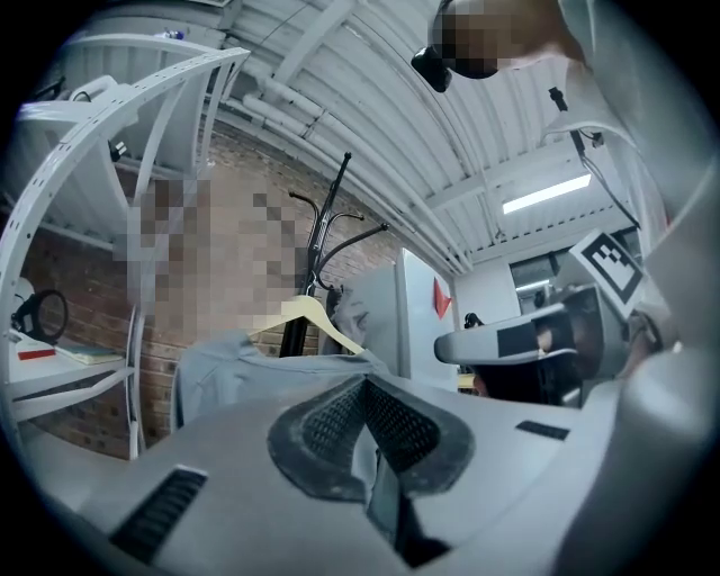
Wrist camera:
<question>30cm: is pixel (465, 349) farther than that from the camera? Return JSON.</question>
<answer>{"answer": false}</answer>
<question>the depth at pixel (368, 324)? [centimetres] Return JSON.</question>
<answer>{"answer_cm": 66}</answer>
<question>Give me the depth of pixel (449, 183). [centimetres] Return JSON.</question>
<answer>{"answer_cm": 172}</answer>
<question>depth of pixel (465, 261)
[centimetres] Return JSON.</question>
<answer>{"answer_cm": 292}</answer>
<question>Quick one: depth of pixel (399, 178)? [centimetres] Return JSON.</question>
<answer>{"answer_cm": 134}</answer>
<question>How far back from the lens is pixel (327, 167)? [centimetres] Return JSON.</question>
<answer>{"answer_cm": 125}</answer>
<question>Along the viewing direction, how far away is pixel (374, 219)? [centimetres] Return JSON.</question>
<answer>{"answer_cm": 170}</answer>
